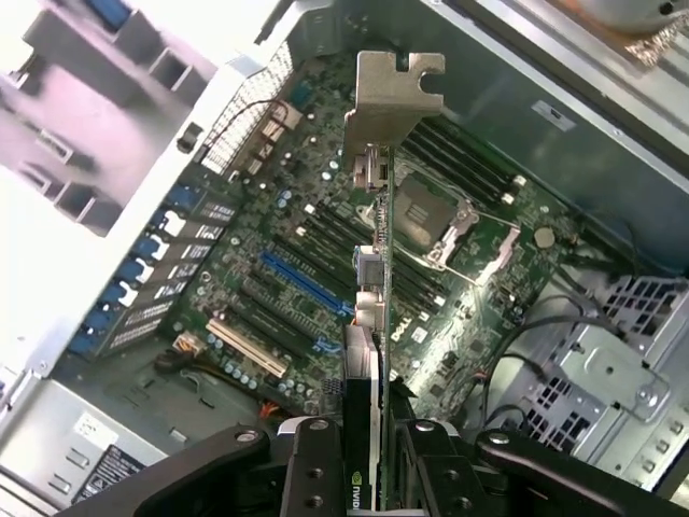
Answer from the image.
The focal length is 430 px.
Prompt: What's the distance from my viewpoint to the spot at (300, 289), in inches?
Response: Estimated at 16.1 inches.

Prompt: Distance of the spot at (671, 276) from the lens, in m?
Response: It's roughly 0.395 meters from the lens.

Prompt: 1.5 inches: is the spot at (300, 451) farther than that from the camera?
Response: Yes.

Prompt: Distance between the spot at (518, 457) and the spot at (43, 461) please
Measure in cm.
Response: 29.8 centimeters

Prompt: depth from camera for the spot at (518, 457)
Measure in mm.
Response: Depth: 91 millimeters.

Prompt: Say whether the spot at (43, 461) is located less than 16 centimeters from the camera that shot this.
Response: No.

